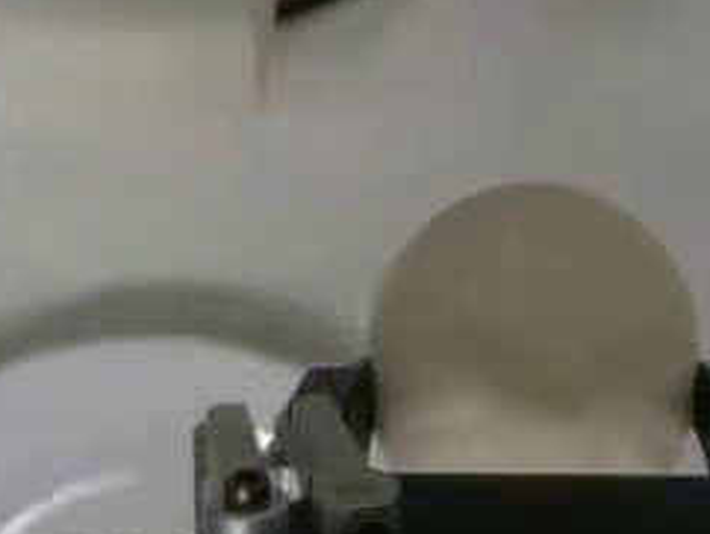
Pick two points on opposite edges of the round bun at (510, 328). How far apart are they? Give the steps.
Real span: about 7.2 cm
Opposite edges: (375, 328), (696, 328)
Apparent span = 696 - 375 = 321 px
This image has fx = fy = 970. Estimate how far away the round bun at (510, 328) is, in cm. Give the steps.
Distance from the camera = focal length * real span / apparent span = 970 * 7.2 / 321 = 21.8 cm
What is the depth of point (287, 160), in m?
0.476
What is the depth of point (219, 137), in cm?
47.0
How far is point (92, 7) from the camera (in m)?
0.284
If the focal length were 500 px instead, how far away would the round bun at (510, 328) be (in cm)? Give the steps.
Distance from the camera = focal length * real span / apparent span = 500 * 7.2 / 321 = 11.2 cm
